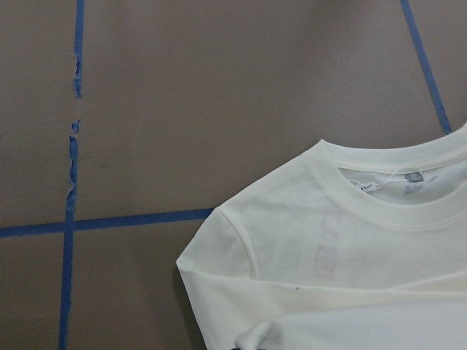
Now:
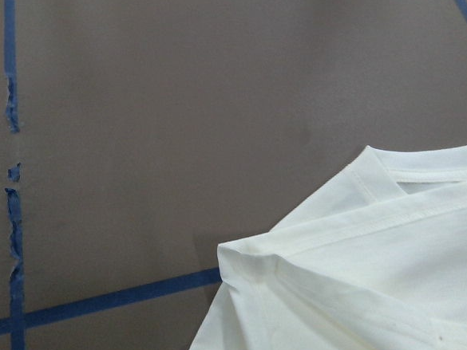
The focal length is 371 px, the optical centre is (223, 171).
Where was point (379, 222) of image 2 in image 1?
[319, 193]
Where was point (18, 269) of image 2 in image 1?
[73, 191]
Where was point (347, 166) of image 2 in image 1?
[305, 152]
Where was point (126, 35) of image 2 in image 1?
[163, 35]
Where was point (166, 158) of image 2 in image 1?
[180, 130]
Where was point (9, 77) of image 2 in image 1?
[77, 57]
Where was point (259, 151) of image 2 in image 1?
[245, 134]
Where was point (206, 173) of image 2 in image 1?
[206, 144]
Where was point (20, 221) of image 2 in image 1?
[76, 160]
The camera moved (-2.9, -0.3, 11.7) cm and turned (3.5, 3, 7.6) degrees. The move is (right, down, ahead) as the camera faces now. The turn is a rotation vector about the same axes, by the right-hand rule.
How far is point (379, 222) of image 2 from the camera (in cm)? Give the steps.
Same point in image 1: (319, 193)
Lens distortion: small
Corrected for the turn = (319, 193) rotated by (-3.5, -3, -7.6) degrees = (302, 204)
Disparity in x = 302 - 379 = -77 px
Pixels from centre = 302 - 223 = 79 px
Depth = (focal length · move right - pixels from centre · move ahead) / disparity = (371 · (-2.9) - 79 · 11.7) / (-77) = (-1075.9 - 924.3) / (-77) = -2000.2 / (-77) = 26.0 cm
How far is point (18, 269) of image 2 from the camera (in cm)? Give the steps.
Same point in image 1: (73, 191)
Lens distortion: small
Corrected for the turn = (73, 191) rotated by (-3.5, -3, -7.6) degrees = (54, 236)
Disparity in x = 54 - 18 = 36 px
Pixels from centre = 54 - 223 = -169 px
Depth = (focal length · move right - pixels from centre · move ahead) / disparity = (371 · (-2.9) - (-169) · 11.7) / 36 = (-1075.9 - (-1977.3)) / 36 = 901.4 / 36 = 25.0 cm
